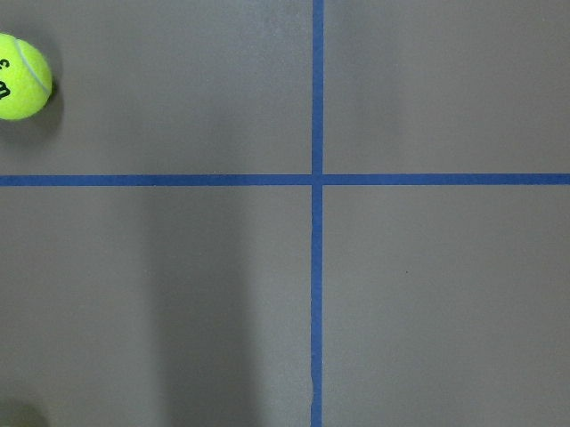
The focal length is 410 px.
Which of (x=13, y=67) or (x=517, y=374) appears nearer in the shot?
(x=13, y=67)

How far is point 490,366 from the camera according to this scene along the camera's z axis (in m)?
0.373

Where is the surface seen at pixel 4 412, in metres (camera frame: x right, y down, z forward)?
(-0.264, 0.188, 0.382)

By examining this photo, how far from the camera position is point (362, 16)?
370 mm

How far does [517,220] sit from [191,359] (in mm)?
323

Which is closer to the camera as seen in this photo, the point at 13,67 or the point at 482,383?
the point at 13,67

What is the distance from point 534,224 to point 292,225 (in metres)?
0.218

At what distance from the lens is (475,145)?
0.370m

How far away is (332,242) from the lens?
37.4 cm

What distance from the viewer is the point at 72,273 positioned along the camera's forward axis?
0.379 m

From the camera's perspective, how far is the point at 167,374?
0.379m

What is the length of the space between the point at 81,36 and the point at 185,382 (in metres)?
0.331

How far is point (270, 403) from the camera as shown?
37.8 centimetres

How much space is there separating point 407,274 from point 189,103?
252 millimetres

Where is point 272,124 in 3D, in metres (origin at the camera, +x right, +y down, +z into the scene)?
(-0.012, -0.079, 0.373)

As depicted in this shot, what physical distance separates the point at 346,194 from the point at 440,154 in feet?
0.302

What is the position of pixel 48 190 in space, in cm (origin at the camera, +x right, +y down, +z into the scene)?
(-21.8, -2.0, 37.8)

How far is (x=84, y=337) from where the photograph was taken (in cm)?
38.0

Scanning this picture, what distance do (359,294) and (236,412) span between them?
0.515 feet

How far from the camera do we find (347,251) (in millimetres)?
373
